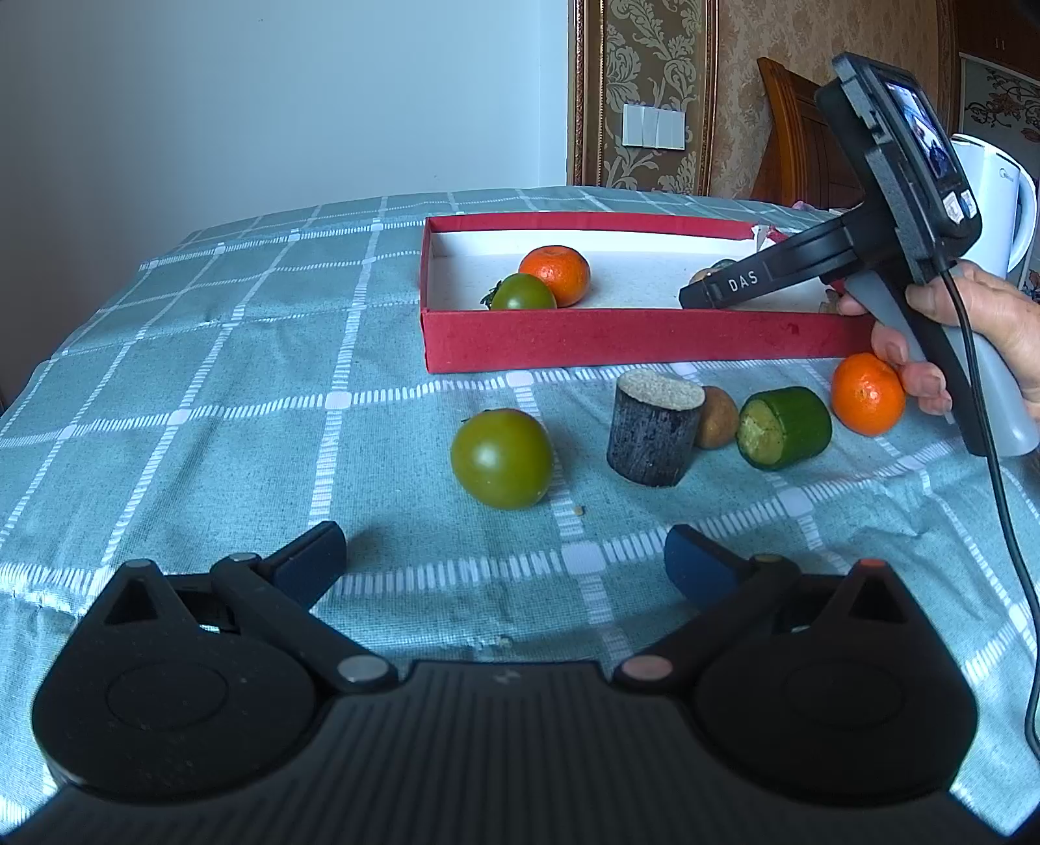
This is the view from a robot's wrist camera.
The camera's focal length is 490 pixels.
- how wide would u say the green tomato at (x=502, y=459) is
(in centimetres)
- about 3.5 centimetres
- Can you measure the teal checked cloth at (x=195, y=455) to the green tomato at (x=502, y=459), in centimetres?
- about 14.6 centimetres
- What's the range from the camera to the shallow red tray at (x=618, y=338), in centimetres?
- about 23.8 centimetres
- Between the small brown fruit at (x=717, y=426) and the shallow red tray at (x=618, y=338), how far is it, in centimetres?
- about 7.4 centimetres
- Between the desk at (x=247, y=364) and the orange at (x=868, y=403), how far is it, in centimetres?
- about 33.5 centimetres
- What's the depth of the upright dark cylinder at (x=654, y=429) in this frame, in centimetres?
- about 16.9 centimetres
